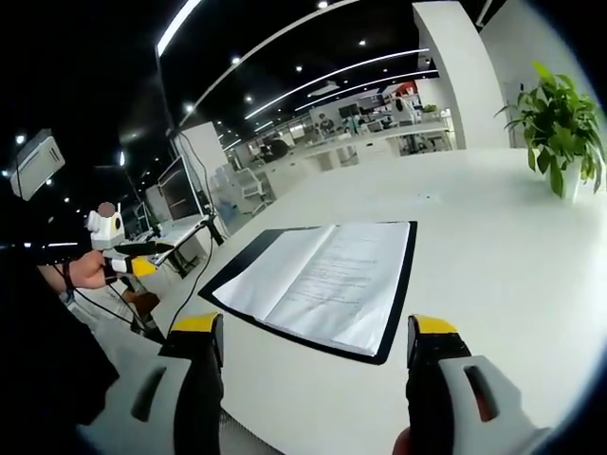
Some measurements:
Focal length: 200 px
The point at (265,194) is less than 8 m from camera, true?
yes
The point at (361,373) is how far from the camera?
0.18 m
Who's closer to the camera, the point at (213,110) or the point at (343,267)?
the point at (343,267)
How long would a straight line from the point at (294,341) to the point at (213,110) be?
5.29 m
